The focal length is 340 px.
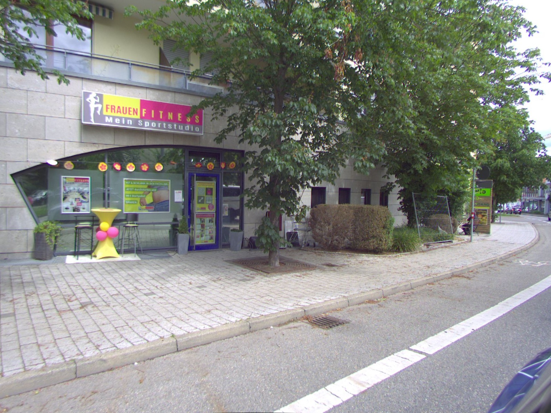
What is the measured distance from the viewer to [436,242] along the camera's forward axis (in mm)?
12912

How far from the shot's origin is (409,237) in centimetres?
1137

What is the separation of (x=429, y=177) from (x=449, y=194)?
4.72m

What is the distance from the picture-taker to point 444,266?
8.61m

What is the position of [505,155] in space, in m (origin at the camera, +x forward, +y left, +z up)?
(29.62, -20.58, 4.21)

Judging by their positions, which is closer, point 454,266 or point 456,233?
point 454,266

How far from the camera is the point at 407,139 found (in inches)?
432

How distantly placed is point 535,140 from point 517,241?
2067 cm

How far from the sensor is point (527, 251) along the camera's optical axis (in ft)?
41.2

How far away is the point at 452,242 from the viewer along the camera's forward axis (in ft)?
44.7

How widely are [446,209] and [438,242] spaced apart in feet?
12.9

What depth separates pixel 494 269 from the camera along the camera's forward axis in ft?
29.0

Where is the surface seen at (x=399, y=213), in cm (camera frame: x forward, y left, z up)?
(1653, -649, -31)

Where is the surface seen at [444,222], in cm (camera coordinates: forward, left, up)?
(1655, -859, -74)

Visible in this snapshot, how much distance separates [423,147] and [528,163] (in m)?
24.9

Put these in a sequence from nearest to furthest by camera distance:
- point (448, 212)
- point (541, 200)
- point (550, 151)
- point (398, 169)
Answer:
point (398, 169)
point (448, 212)
point (550, 151)
point (541, 200)

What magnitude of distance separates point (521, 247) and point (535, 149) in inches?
798

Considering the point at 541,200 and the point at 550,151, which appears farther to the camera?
the point at 541,200

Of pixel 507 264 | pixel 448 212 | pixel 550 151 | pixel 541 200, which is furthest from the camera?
pixel 541 200

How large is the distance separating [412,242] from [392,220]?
485 centimetres

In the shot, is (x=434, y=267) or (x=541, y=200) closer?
(x=434, y=267)

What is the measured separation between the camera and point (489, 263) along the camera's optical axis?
31.5 ft

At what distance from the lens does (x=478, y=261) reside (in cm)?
941
